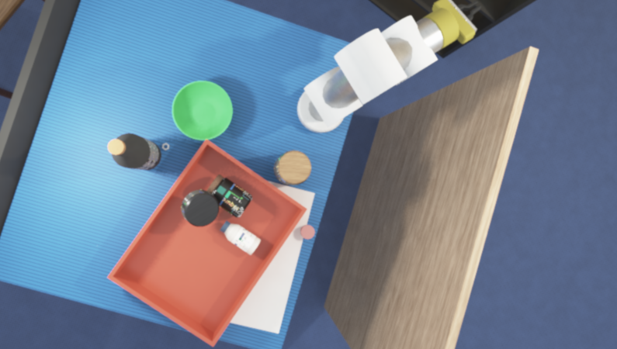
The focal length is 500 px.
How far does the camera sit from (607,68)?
2372 millimetres

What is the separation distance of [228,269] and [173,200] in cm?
22.5

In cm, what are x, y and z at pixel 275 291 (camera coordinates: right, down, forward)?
(-8.4, 30.4, 130.2)

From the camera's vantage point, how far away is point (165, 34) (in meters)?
1.277

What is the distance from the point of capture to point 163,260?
126.4cm

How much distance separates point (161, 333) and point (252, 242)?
1089 millimetres

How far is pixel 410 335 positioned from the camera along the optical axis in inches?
47.46

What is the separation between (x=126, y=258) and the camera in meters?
1.212

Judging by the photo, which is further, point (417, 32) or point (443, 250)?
point (443, 250)

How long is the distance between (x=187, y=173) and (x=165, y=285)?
29.3 centimetres

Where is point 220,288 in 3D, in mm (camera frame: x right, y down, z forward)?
(-224, 290, 1281)

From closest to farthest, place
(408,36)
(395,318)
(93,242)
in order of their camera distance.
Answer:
(408,36), (93,242), (395,318)

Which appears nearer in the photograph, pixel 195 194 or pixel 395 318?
pixel 195 194

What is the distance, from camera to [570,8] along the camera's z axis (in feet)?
7.719

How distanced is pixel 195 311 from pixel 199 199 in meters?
0.306

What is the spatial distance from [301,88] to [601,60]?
1773mm

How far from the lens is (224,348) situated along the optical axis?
2.127 m

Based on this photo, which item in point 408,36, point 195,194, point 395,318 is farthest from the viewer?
point 395,318

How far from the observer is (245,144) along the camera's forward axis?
1299 mm

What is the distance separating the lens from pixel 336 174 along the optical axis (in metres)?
2.200

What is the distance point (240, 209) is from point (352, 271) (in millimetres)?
796

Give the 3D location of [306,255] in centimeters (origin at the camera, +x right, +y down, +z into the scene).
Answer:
(-0.4, 21.2, 131.4)

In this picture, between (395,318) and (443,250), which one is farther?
(395,318)
